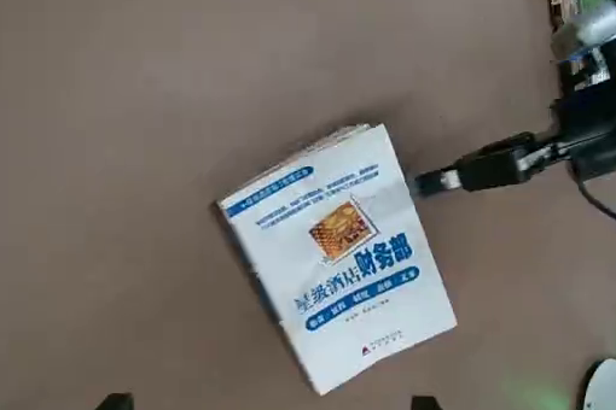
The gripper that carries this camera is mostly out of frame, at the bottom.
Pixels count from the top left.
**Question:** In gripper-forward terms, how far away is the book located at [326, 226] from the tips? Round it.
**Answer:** 31 centimeters

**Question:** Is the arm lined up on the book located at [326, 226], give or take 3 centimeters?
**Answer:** No

